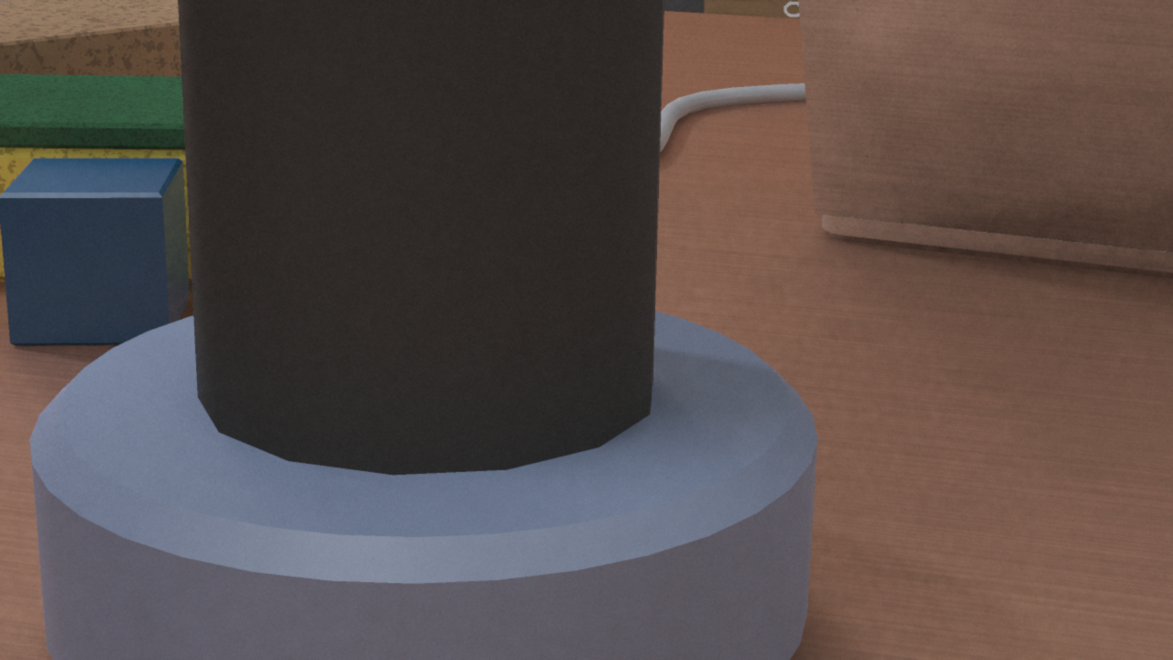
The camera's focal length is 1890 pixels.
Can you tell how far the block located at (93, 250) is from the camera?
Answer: 38.4 cm
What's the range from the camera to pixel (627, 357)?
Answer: 25.0 cm
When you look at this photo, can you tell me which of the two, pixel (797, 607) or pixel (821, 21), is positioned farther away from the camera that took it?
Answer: pixel (821, 21)
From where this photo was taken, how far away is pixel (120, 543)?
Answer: 22.8 cm
